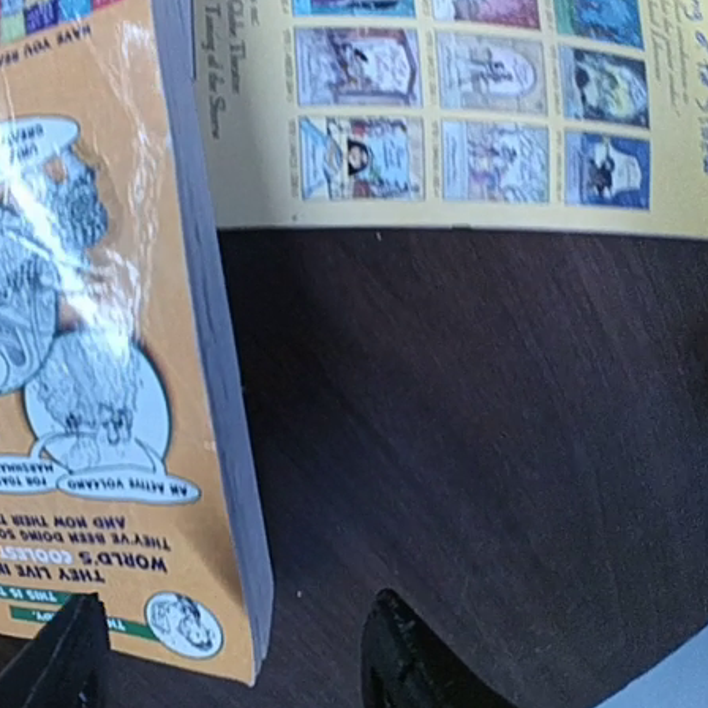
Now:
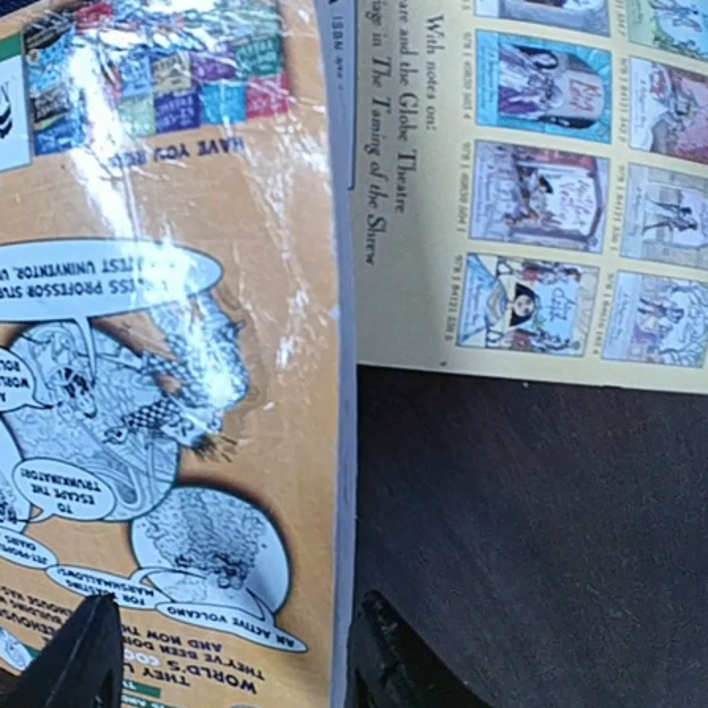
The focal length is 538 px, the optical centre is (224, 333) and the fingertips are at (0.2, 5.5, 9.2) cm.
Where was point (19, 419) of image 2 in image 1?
out of view
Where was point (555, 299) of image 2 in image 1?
[386, 149]
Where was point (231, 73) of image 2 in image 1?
out of view
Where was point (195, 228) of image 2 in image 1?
[56, 99]
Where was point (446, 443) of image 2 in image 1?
[317, 301]
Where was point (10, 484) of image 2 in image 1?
out of view
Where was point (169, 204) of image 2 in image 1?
[37, 86]
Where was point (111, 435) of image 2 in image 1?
out of view
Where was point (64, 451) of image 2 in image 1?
out of view
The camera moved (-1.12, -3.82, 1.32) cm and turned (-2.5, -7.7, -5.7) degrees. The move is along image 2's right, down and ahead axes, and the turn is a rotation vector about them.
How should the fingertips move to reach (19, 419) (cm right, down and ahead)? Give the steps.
Same point in image 1: out of view, so can't triangulate
Depth by eye ≈ 11.6 cm
Right of the camera ≈ -4.7 cm
Down from the camera ≈ 2.0 cm
From the fingertips = (right, down, depth) − fingertips = (-4.7, 2.0, 11.6) − (0.2, 5.5, 9.2) = (-4.9, -3.5, 2.4) cm
Would the fingertips close on that exact spot? no
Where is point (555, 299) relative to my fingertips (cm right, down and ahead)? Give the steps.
Same point in image 1: (386, 149)
Lens distortion: too large to triangulate
Depth by eye ≈ 10.1 cm
Right of the camera ≈ 7.2 cm
Down from the camera ≈ -0.7 cm
From the fingertips = (right, down, depth) − fingertips = (7.2, -0.7, 10.1) − (0.2, 5.5, 9.2) = (7.0, -6.2, 0.9) cm
Would the fingertips close on that exact spot? no
